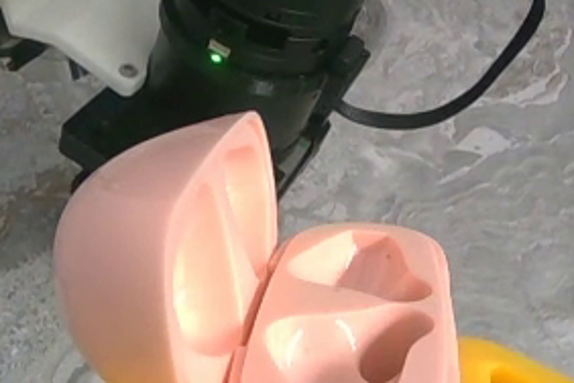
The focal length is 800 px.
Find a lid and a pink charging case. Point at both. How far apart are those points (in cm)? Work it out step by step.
Lid: pixel (167, 235), depth ≈ 6.5 cm
Pink charging case: pixel (322, 335), depth ≈ 7.5 cm
Difference in the image plane ≈ 1.7 cm
Depth difference = 7.5 − 6.5 = 1.0 cm
Distance = √(difference in the image plane² + depth difference²) = √(1.7² + 1.0²) = 2.0 cm
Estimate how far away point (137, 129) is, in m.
0.253
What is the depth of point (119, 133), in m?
0.250
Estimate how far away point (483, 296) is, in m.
0.371
